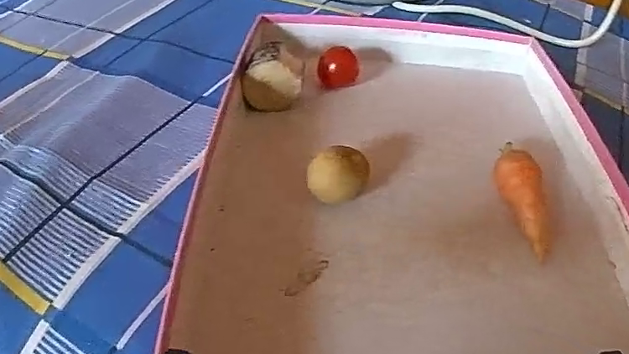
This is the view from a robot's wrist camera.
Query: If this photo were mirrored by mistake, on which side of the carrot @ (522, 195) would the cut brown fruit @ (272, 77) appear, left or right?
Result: right
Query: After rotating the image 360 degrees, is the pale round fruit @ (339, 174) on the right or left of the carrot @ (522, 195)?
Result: left
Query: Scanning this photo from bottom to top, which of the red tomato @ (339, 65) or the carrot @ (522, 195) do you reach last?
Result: the red tomato
